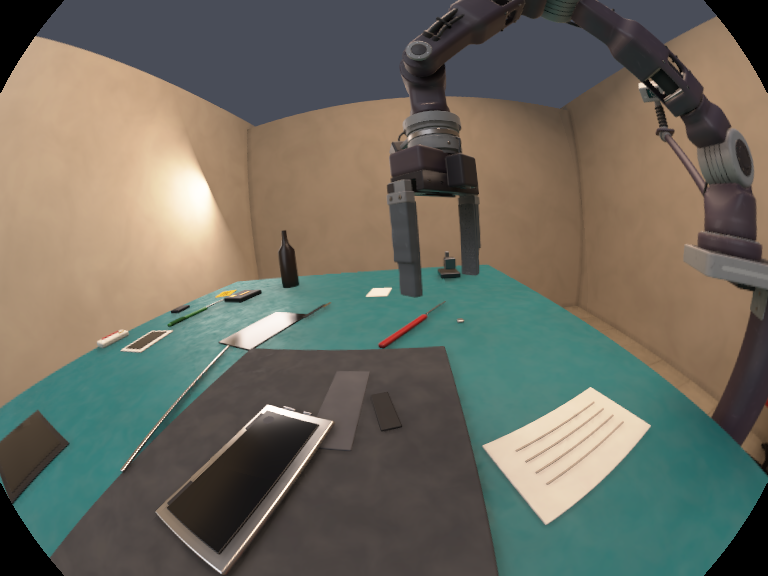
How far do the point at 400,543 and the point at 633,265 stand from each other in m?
2.643

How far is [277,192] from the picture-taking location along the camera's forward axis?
2493 mm

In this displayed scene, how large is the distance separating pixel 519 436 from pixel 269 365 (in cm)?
44.9

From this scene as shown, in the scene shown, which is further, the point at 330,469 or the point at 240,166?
the point at 240,166

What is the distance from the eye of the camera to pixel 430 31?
174mm

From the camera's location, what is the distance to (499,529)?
0.472ft

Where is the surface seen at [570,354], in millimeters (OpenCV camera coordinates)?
(366, 130, 406)

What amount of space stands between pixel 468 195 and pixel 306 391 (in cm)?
37.7

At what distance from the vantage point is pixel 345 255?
8.556 feet

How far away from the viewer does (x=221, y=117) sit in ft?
6.029

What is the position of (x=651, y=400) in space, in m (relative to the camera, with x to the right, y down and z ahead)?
(0.412, 0.173, 0.217)

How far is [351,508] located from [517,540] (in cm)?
15.8

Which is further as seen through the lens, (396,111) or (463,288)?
(396,111)

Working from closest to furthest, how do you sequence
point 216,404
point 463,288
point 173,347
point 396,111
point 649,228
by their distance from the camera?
point 216,404
point 173,347
point 463,288
point 649,228
point 396,111

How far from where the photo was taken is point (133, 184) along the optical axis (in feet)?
3.385

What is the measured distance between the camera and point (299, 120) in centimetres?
227.7

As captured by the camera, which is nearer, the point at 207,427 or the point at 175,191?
the point at 207,427

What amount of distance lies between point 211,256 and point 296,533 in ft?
7.746

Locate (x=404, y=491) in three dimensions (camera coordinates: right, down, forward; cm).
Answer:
(2.0, 20.0, 19.9)

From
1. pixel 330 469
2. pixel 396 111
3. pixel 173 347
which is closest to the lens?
pixel 330 469

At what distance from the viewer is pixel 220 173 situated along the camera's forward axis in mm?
1985

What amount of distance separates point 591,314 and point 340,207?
9.724 feet

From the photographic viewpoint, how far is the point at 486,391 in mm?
357
